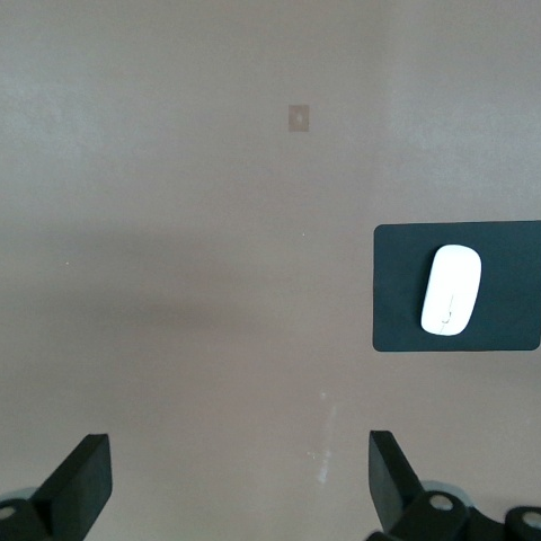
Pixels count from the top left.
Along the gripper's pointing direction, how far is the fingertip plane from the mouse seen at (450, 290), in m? Roughly 0.353m ahead of the tips.
